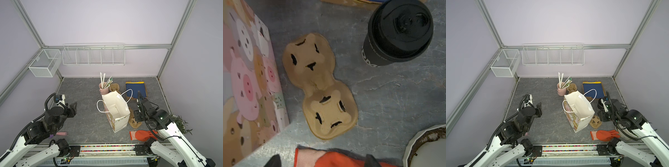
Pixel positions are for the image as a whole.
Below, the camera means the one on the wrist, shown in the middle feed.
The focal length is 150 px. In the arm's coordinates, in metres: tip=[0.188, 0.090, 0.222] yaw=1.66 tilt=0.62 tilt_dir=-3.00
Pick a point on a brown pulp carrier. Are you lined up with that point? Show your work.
Brown pulp carrier: at (319, 86)
Spot straight below the gripper: (324, 126)
Error right in the picture ≈ -0.009 m
Error up in the picture ≈ 0.069 m
Picture right, in the arm's axes = (cos(yaw), sin(yaw)) = (cos(1.66), sin(1.66)) = (-0.089, 0.996)
Picture up, in the arm's axes = (-sin(yaw), cos(yaw)) = (-0.996, -0.089)
Move = error right × picture right + error up × picture up = -0.009 × (-0.089, 0.996) + 0.069 × (-0.996, -0.089) = (-0.068, -0.015) m
Target = tip + move = (0.188, 0.090) + (-0.068, -0.015) = (0.120, 0.075) m
Distance to move = √((-0.068)² + (-0.015)²) = 0.070 m
Lined up (within 0.02 m)? 0.070 ≥ 0.02, so no
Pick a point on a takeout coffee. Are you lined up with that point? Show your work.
Takeout coffee: at (397, 30)
Spot straight below the gripper: (324, 126)
Error right in the picture ≈ 0.101 m
Error up in the picture ≈ 0.127 m
Picture right, in the arm's axes = (cos(yaw), sin(yaw)) = (cos(1.66), sin(1.66)) = (-0.089, 0.996)
Picture up, in the arm's axes = (-sin(yaw), cos(yaw)) = (-0.996, -0.089)
Move = error right × picture right + error up × picture up = 0.101 × (-0.089, 0.996) + 0.127 × (-0.996, -0.089) = (-0.135, 0.089) m
Target = tip + move = (0.188, 0.090) + (-0.135, 0.089) = (0.053, 0.179) m
Distance to move = √((-0.135)² + 0.089²) = 0.162 m
Lined up (within 0.02 m)? 0.162 ≥ 0.02, so no
